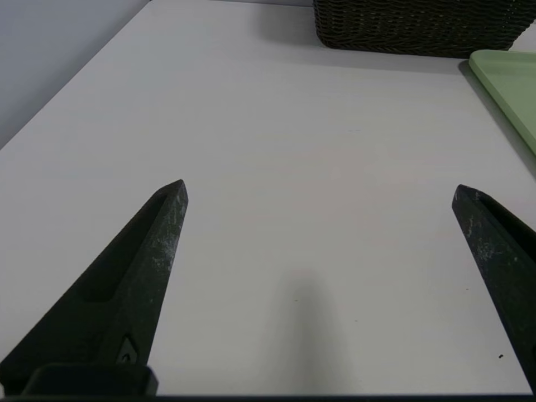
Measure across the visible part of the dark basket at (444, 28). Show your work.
Actual size ≈ 23.5 cm
Edge pixels: (316, 29), (525, 29)
Size in pixels = 525 − 316 = 209 px
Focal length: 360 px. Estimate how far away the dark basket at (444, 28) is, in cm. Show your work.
Depth = focal length × actual size / size in pixels = 360 × 23.5 / 209 = 40.5 cm
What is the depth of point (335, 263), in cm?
21.2
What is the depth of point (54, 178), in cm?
25.0
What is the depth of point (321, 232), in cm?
22.9
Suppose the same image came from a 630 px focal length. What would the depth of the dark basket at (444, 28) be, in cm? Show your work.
Depth = focal length × actual size / size in pixels = 630 × 23.5 / 209 = 70.8 cm
